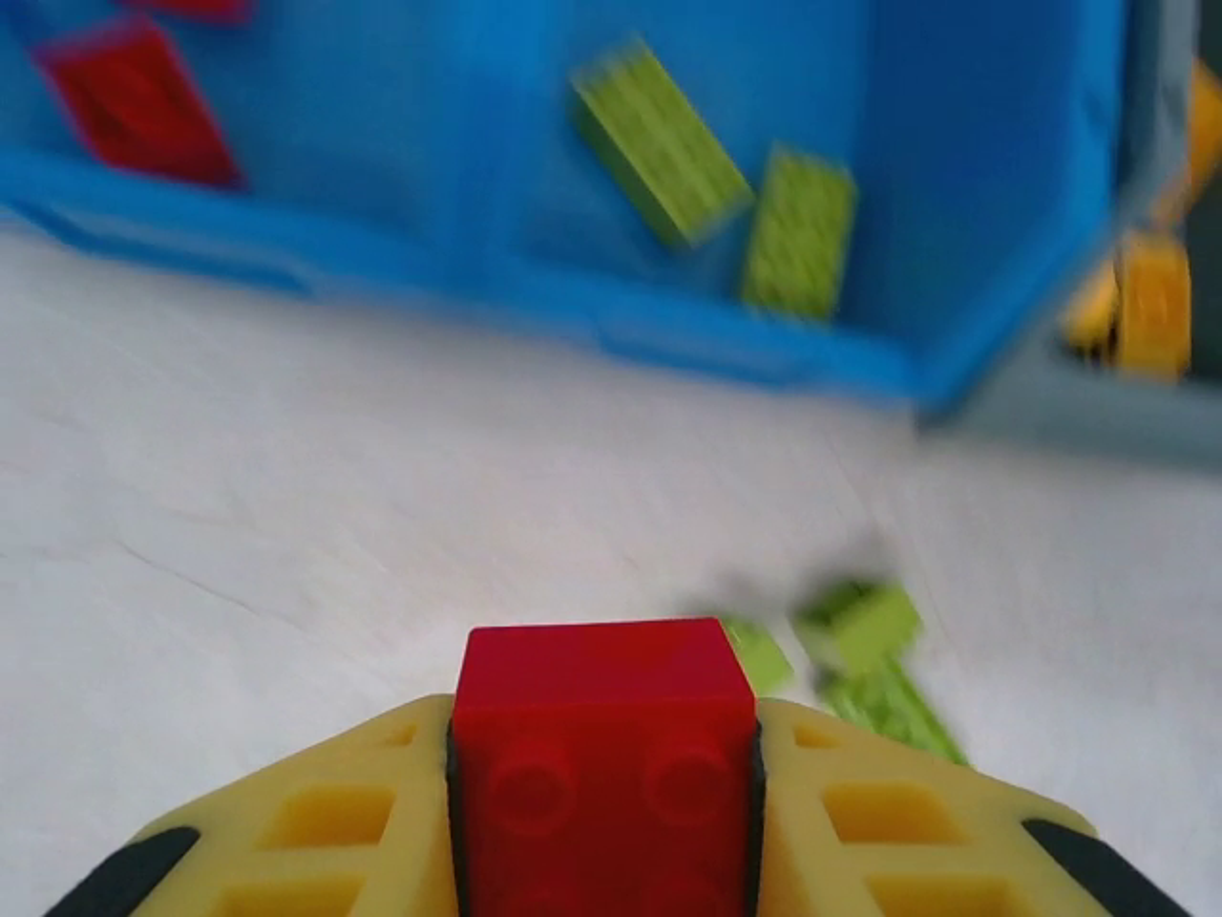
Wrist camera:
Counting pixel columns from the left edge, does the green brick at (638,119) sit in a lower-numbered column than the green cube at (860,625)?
yes
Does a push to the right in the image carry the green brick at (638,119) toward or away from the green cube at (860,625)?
toward
